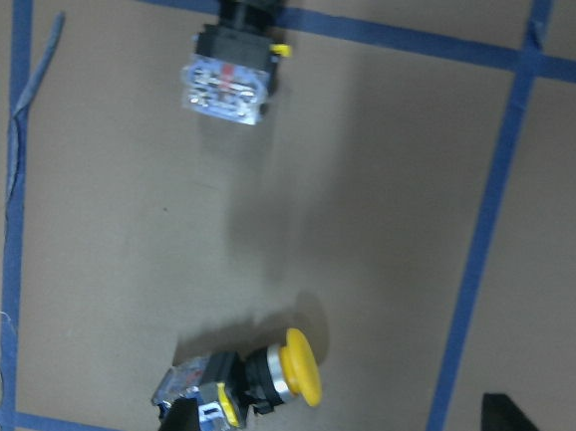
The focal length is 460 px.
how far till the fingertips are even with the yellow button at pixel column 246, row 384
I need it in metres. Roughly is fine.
0.06 metres
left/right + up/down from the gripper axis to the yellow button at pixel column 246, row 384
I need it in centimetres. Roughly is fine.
Left by 4 centimetres, down by 2 centimetres
